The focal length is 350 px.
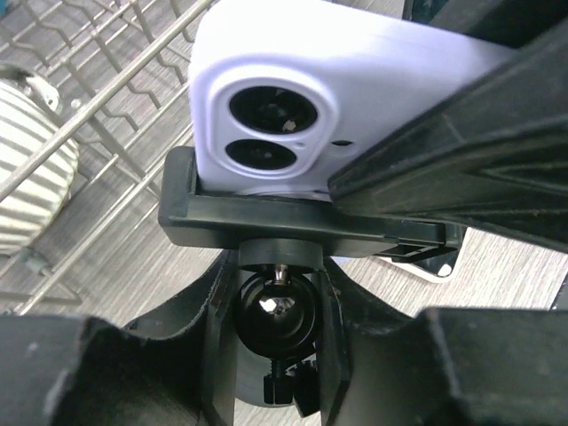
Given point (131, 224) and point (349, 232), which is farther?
point (131, 224)

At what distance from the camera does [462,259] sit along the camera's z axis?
287mm

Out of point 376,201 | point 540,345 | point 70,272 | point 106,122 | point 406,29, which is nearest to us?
point 540,345

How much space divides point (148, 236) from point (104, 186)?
6.2 cm

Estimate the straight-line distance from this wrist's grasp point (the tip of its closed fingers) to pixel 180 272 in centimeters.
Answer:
15.5

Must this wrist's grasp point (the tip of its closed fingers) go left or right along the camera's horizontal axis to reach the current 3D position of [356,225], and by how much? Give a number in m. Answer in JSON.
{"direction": "right", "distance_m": 0.024}

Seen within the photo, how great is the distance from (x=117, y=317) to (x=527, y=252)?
33.8cm

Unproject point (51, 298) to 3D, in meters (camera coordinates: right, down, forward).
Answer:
(-0.131, 0.047, 0.194)

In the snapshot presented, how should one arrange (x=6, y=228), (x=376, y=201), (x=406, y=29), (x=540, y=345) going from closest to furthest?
(x=540, y=345), (x=406, y=29), (x=376, y=201), (x=6, y=228)

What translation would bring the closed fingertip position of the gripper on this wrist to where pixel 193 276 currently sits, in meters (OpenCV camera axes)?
(-0.069, 0.031, 0.129)

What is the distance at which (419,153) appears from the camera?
59 mm

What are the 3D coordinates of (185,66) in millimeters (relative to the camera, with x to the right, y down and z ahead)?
(-96, -145, 338)

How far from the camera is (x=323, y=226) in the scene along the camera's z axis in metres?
0.099

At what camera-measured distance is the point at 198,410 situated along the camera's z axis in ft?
0.250

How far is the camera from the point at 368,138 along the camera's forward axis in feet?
0.225

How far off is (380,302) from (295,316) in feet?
0.092

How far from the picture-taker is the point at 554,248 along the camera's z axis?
0.236ft

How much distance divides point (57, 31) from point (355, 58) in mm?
391

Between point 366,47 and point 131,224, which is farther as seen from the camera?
point 131,224

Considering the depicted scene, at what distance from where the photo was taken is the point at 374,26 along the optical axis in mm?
53

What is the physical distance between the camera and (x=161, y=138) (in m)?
0.314

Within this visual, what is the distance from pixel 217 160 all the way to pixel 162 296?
0.733ft

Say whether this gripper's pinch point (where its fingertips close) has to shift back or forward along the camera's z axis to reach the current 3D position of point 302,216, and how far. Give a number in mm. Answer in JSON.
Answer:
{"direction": "back", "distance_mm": 51}

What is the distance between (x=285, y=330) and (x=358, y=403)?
0.039 m

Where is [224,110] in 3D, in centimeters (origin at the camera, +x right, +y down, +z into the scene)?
(-1.1, -1.9, 6.3)

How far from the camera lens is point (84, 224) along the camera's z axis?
0.946 ft

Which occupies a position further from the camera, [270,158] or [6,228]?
[6,228]
